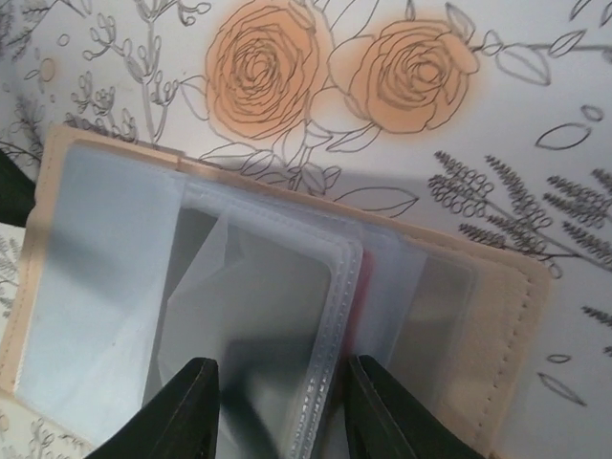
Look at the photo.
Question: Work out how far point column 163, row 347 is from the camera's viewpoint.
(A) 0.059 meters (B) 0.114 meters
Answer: B

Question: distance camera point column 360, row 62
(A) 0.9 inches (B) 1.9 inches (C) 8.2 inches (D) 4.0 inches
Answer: D

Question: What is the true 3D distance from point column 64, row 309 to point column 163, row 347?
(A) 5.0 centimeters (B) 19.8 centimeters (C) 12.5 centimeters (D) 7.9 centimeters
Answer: A

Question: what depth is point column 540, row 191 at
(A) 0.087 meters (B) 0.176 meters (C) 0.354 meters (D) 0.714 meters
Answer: A

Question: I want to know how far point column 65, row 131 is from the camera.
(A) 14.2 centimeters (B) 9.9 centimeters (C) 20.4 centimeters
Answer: A

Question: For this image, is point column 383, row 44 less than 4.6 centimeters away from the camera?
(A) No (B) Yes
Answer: A

